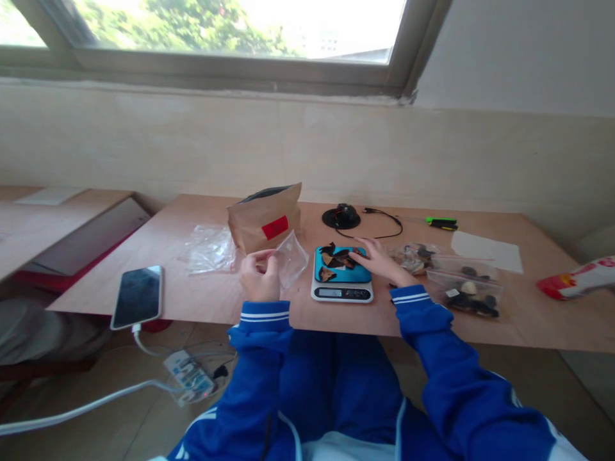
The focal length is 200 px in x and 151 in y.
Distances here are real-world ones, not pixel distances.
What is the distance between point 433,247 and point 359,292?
24.0 centimetres

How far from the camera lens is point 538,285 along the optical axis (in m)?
0.45

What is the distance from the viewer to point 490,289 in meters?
0.41

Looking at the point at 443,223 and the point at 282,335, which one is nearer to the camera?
the point at 282,335

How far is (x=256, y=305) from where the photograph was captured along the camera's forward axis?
0.987 ft

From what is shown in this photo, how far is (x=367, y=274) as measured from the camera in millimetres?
451

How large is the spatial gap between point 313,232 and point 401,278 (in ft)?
1.05

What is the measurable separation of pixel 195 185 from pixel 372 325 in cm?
74.7

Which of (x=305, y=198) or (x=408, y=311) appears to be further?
(x=305, y=198)

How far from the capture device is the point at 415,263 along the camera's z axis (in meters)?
0.47

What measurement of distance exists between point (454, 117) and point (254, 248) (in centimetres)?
63.4

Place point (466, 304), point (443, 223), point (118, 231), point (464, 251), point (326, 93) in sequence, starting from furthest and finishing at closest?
1. point (118, 231)
2. point (443, 223)
3. point (464, 251)
4. point (326, 93)
5. point (466, 304)

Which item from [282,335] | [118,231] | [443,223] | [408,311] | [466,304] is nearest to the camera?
[282,335]

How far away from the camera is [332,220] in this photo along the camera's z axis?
63.9cm

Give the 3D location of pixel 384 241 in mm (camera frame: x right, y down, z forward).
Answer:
(223, 41, 575)

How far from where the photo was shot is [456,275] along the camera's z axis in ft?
1.44

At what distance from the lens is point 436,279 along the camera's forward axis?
1.412 feet

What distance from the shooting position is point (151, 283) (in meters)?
0.46

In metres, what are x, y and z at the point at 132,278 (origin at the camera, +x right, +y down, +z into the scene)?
(-0.385, 0.143, 0.475)

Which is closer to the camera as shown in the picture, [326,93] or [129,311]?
[129,311]

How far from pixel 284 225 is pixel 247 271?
198 mm

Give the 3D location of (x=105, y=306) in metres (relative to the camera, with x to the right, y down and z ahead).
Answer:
(-0.397, 0.200, 0.426)

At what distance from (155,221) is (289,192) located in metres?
0.48
